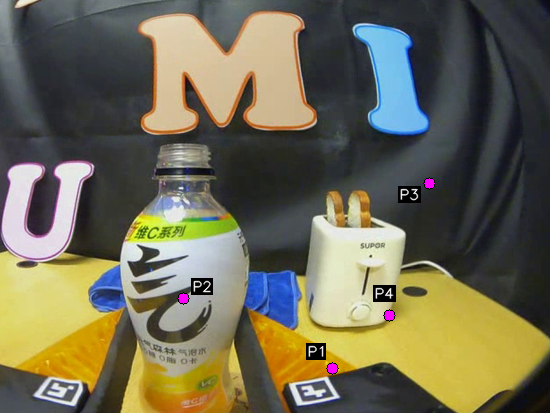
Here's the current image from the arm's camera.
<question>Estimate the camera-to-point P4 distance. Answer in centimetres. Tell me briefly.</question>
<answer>The depth of point P4 is 42.4 centimetres.</answer>
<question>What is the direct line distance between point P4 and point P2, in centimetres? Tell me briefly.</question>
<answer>Taking depth into account, point P4 and point P2 are 43.9 centimetres apart.</answer>
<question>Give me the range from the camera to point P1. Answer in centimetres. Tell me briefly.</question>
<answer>Relative to the camera, point P1 sits at a depth of 9.0 centimetres.</answer>
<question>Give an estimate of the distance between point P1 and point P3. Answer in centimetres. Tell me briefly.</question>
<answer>From point P1 to point P3 it is 60.3 centimetres.</answer>
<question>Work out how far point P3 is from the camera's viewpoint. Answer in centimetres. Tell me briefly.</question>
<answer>The depth of point P3 is 57.7 centimetres.</answer>
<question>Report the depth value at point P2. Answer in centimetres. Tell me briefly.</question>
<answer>In camera coordinates, point P2 has a depth of 9.8 centimetres.</answer>
